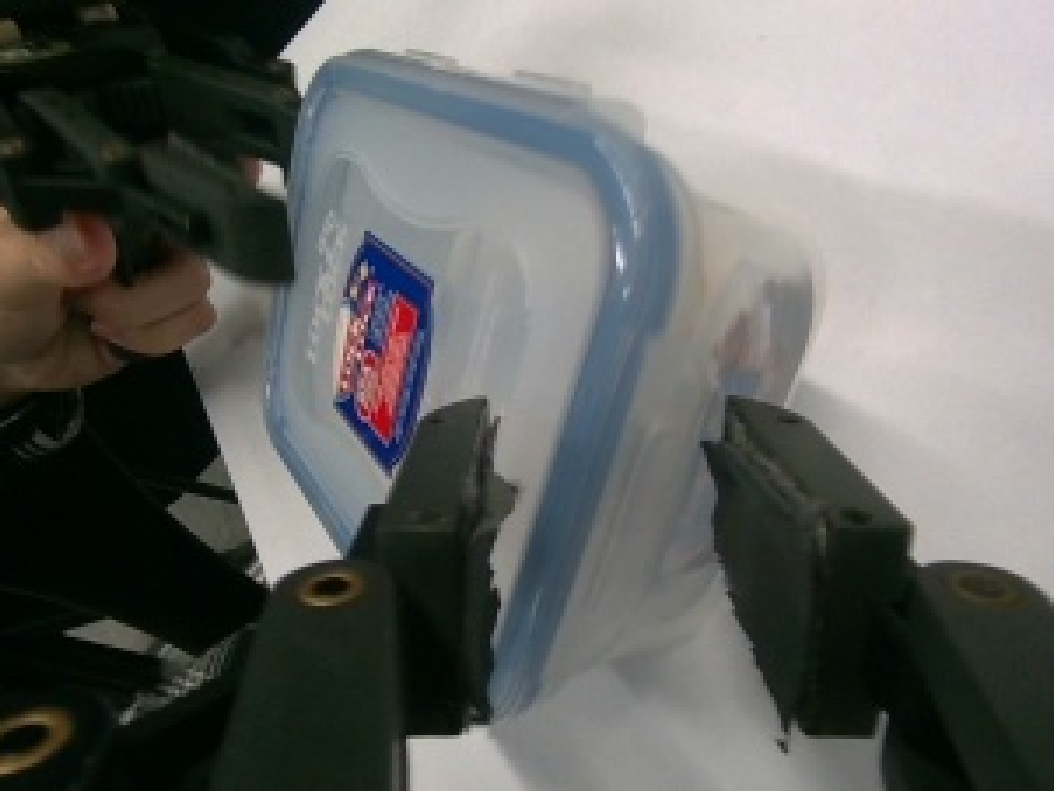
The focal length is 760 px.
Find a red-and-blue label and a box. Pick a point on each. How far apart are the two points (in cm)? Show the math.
Red-and-blue label: pixel (390, 288), depth ≈ 15.5 cm
Box: pixel (523, 278), depth ≈ 10.8 cm
Gap across the image ≈ 2.9 cm
Depth gap = 15.5 − 10.8 = 4.7 cm
Straight-line distance = √(gap across the image² + depth gap²) = √(2.9² + 4.7²) = 5.5 cm
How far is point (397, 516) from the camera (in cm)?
7.4
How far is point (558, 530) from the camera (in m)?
0.10
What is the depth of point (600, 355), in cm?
9.3
